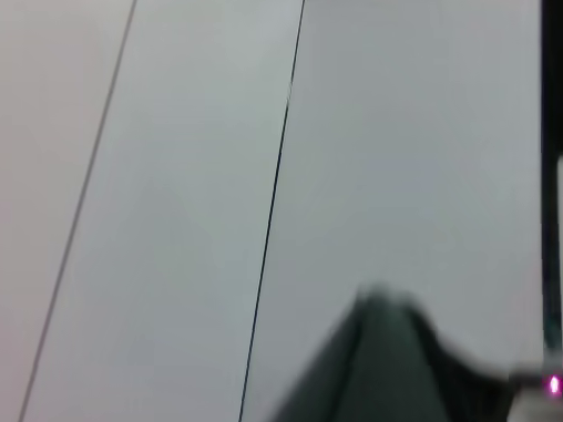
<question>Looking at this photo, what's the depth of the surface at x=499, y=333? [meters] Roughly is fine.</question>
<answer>Around 0.88 meters</answer>
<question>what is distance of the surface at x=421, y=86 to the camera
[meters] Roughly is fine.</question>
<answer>Around 1.04 meters</answer>
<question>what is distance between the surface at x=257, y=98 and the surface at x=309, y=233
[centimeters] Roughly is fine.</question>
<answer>Around 21 centimeters</answer>
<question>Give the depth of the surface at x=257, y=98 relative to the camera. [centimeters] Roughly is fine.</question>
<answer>Around 98 centimeters</answer>
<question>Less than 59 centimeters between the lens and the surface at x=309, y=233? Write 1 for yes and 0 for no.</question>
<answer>0</answer>
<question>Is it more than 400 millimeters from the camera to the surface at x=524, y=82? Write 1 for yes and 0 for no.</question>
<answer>1</answer>
